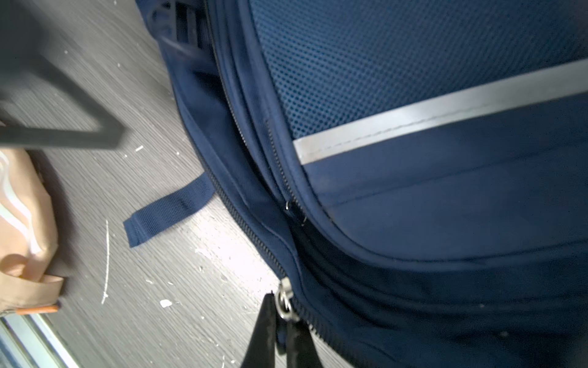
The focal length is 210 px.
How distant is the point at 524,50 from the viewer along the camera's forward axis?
69mm

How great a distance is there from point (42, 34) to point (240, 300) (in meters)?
0.333

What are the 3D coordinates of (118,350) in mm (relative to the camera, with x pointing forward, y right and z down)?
(203, -162, 153)

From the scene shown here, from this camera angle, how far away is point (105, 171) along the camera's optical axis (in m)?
0.206

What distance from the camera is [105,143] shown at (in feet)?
0.675

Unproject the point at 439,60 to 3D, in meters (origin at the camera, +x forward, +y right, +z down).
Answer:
(0.071, 0.055, -0.041)

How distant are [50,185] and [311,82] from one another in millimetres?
297

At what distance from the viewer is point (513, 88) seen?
0.069 metres

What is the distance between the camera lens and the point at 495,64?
69 mm

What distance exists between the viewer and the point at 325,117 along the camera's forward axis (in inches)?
3.02

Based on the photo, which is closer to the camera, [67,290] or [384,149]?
[384,149]

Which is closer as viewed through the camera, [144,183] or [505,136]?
[505,136]

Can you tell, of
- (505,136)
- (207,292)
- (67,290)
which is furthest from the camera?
(67,290)

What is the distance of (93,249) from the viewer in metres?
0.209

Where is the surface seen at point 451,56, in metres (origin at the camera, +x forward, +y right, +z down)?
(0.071, 0.058, -0.042)

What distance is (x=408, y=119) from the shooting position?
72mm

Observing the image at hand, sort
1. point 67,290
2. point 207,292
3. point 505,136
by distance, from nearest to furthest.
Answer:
point 505,136
point 207,292
point 67,290

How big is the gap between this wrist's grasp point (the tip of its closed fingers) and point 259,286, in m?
0.088

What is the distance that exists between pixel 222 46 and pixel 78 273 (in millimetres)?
260

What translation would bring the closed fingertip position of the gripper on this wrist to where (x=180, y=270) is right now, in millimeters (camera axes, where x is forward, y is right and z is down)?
(96, -92, 22)

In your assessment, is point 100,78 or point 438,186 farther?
point 100,78

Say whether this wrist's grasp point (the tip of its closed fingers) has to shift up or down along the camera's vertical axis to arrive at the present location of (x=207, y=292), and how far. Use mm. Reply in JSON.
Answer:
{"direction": "down", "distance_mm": 39}

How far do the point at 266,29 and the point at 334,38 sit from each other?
0.027 meters

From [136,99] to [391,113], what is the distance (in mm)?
225

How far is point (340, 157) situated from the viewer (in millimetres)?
76

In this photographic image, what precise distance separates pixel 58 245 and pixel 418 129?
0.329 m

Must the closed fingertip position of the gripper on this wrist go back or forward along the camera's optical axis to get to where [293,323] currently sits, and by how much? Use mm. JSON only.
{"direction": "back", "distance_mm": 23}
